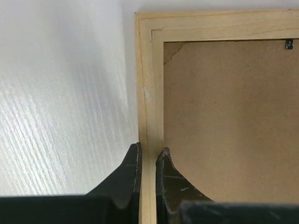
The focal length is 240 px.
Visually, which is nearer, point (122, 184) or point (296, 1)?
point (122, 184)

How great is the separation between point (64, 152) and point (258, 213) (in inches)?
5.65

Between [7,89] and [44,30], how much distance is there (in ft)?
0.14

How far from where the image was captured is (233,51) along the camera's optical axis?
5.47 inches

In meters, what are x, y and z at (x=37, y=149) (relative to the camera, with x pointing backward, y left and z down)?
(-0.155, 0.073, 0.025)

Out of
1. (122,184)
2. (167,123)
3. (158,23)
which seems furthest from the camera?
(167,123)

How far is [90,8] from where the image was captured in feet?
0.44

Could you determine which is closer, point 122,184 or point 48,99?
point 122,184

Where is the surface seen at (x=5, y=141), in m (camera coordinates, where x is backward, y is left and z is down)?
(-0.152, 0.091, 0.019)

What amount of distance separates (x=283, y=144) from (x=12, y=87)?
17.1cm

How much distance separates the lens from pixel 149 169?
10.4 cm

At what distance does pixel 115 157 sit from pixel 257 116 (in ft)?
0.31

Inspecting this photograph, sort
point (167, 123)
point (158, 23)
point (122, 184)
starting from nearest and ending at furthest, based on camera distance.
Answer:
1. point (122, 184)
2. point (158, 23)
3. point (167, 123)

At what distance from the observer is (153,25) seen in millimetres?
130

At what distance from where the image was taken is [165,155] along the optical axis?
12.3cm

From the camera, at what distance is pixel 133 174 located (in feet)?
0.32

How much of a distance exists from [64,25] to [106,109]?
2.08 inches

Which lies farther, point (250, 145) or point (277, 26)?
point (250, 145)

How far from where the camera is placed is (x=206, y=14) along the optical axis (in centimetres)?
12.9

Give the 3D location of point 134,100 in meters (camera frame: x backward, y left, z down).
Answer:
(-0.150, 0.009, -0.007)

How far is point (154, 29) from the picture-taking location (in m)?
0.13

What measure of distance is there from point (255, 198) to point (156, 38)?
0.411ft

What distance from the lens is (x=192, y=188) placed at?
82 millimetres
